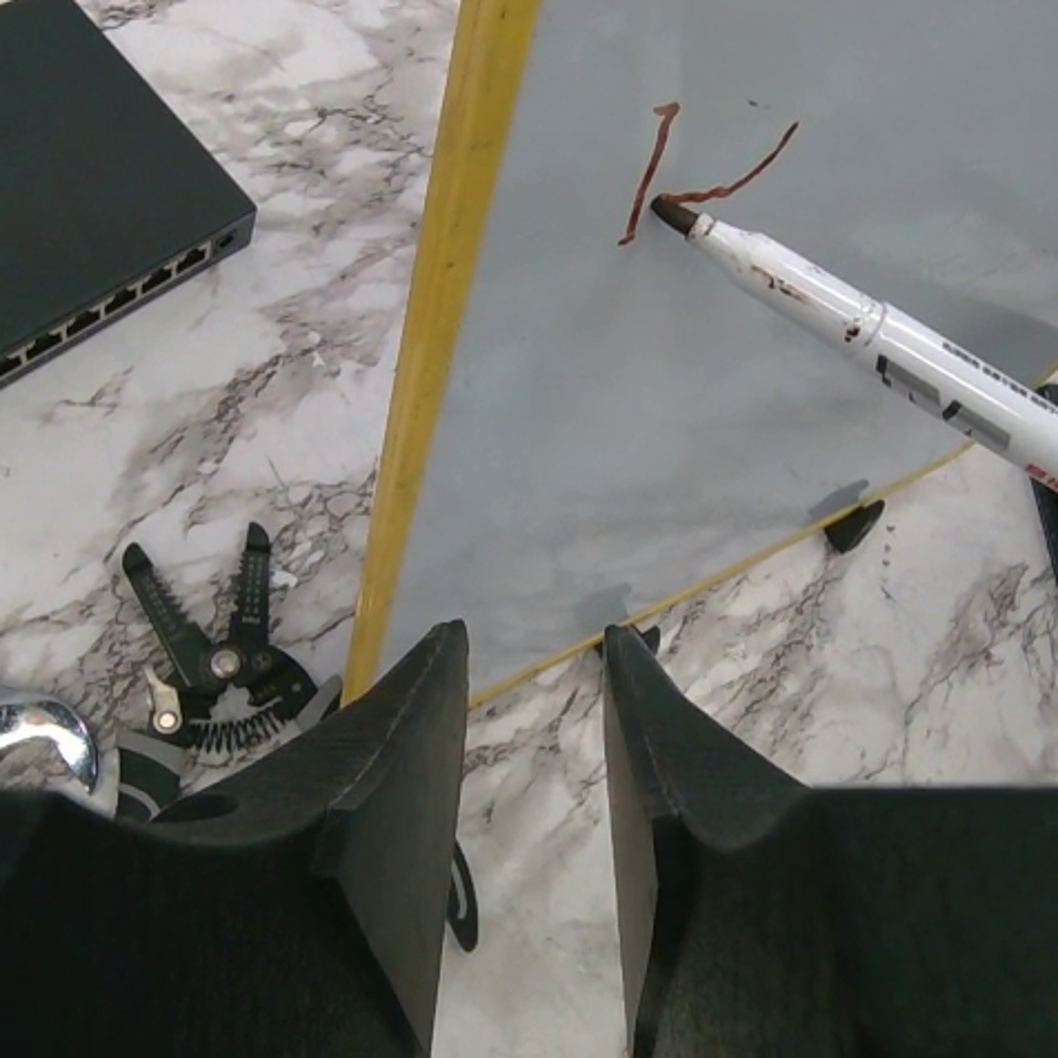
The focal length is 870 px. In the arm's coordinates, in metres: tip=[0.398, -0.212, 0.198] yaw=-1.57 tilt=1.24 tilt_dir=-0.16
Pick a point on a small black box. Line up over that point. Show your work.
Small black box: at (36, 196)
Going straight down, the gripper lands at: (338, 742)
Gap right in the picture ≈ -0.119 m
Gap up in the picture ≈ 0.165 m
Picture right, in the arm's axes = (cos(yaw), sin(yaw)) = (cos(-1.57), sin(-1.57)) = (0.001, -1.000)
Picture up, in the arm's axes = (-sin(yaw), cos(yaw)) = (1.000, 0.001)
Move = gap right × picture right + gap up × picture up = -0.119 × (0.001, -1.000) + 0.165 × (1.000, 0.001) = (0.165, 0.119) m
Target = tip + move = (0.398, -0.212) + (0.165, 0.119) = (0.563, -0.093) m
Length of the move = √(0.165² + 0.119²) = 0.203 m
Lined up already (within 0.02 m)? 0.203 ≥ 0.02, so no
